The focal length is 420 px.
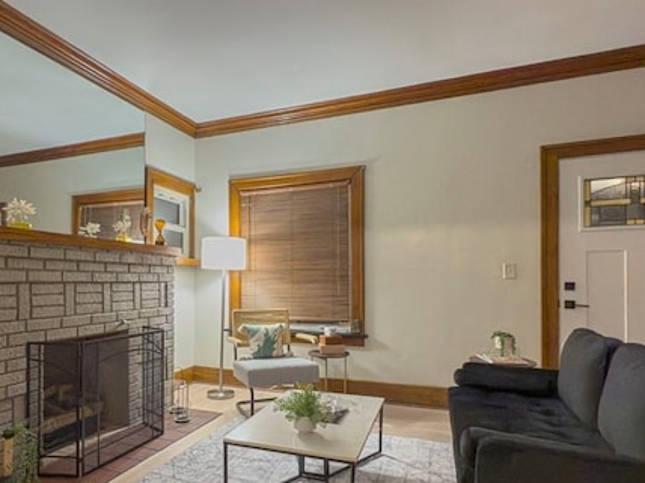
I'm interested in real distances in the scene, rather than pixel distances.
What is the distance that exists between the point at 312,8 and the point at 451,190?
6.39 feet

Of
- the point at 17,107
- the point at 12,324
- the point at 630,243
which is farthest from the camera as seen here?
the point at 630,243

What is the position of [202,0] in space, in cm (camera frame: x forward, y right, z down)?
(258, -74, -144)

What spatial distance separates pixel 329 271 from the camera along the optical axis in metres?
4.16

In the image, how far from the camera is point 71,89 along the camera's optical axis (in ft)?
9.70

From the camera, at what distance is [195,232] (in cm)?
451

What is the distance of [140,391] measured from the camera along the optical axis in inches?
121

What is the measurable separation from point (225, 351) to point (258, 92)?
8.49 ft

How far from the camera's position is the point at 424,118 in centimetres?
403

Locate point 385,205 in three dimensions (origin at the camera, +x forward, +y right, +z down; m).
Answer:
(4.08, 0.55, -0.32)

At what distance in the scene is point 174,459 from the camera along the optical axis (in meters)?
2.47

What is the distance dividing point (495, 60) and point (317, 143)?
1.60m

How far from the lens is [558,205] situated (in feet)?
12.1

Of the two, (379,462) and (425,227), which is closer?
(379,462)

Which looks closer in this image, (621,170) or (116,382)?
(116,382)

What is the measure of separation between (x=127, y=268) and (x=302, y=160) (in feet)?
6.67

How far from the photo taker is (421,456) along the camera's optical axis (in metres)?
2.70

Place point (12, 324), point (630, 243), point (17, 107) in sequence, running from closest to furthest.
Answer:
point (12, 324) → point (17, 107) → point (630, 243)

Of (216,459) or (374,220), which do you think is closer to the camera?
(216,459)

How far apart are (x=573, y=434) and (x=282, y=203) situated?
305 centimetres

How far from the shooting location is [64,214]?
2.70 metres

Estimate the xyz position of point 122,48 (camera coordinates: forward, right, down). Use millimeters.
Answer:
(3037, -1477, -1405)

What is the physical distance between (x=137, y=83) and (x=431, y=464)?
368 cm
